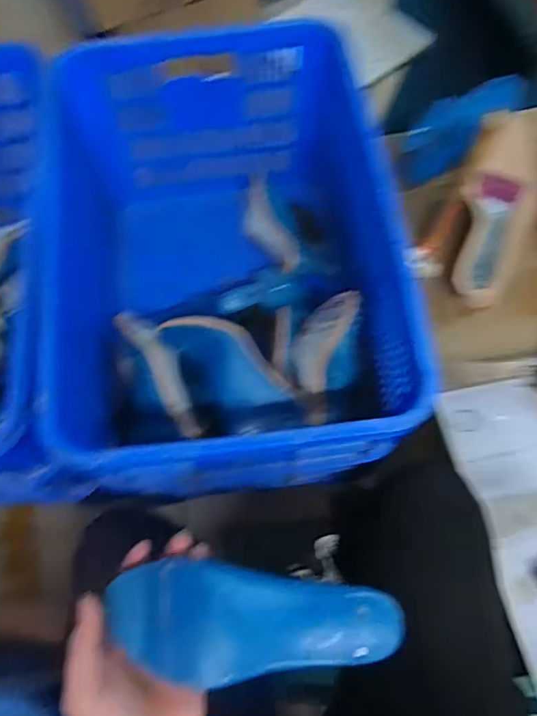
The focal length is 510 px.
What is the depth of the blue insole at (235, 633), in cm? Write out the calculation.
Endpoints: (105, 624), (405, 624)
True size ≈ 23.2 cm
Size in the image = 405 − 105 = 300 px
Depth = focal length × true size / size in the image = 510 × 23.2 / 300 = 39.4 cm
